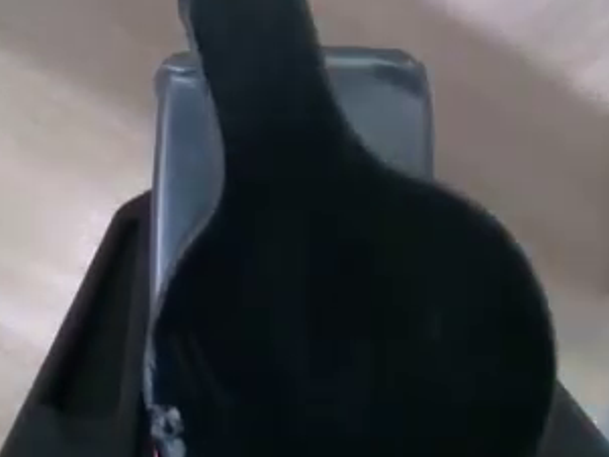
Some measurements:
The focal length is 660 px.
what is distance of the spot at (45, 211) to the camera
Use cm. A rough figure will do. Reply in plain English.
The camera is 33 centimetres from the spot at (45, 211).
The spot at (338, 15) is how far from the camera? Use cm. A rough figure will do. Reply in plain English.
Close to 43 centimetres.
Judging from the image, how far is the spot at (94, 191) from the spot at (116, 39)? Use cm. A rough figure will do. Reply in plain English.
Close to 9 centimetres.
Estimate depth: the spot at (118, 140). Use cm. A rough figure will do. Reply in plain English.
The camera is 35 centimetres from the spot at (118, 140).
closer to camera: the spot at (120, 185) or the spot at (597, 148)? Reply in plain English.
the spot at (120, 185)
What's the distance to the spot at (116, 39) from the camera position? Use cm. A rough figure will do. Reply in plain English.
The depth is 37 centimetres.
Is the camera more than 76 centimetres away from the spot at (94, 191)? Write 1 for yes and 0 for no.
0
